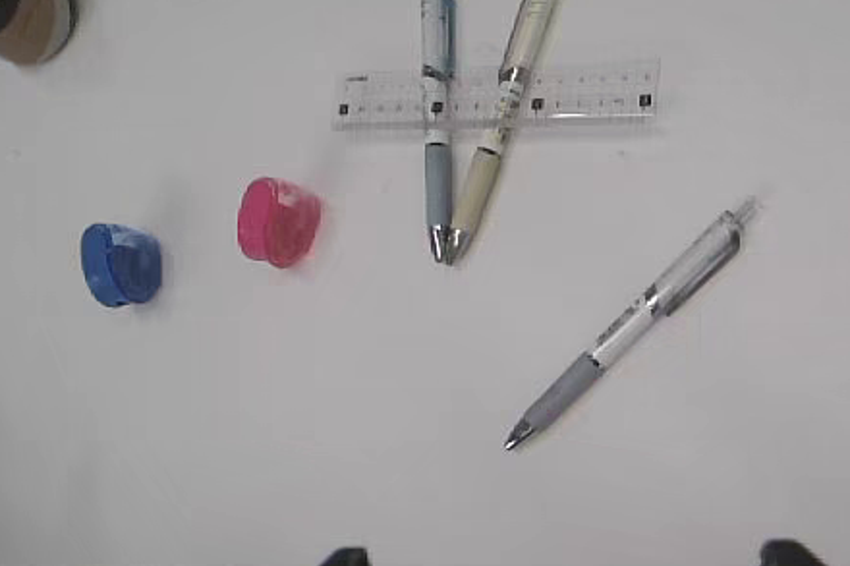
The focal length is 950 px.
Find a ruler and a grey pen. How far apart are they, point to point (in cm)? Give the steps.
Ruler: pixel (615, 91), depth ≈ 41.7 cm
Grey pen: pixel (719, 244), depth ≈ 39.2 cm
Gap across the image ≈ 8.2 cm
Depth gap = 41.7 − 39.2 = 2.5 cm
Total distance = √(gap across the image² + depth gap²) = √(8.2² + 2.5²) = 8.6 cm
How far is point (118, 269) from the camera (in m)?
0.465
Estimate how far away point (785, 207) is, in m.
0.394
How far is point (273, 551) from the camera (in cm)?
45.0
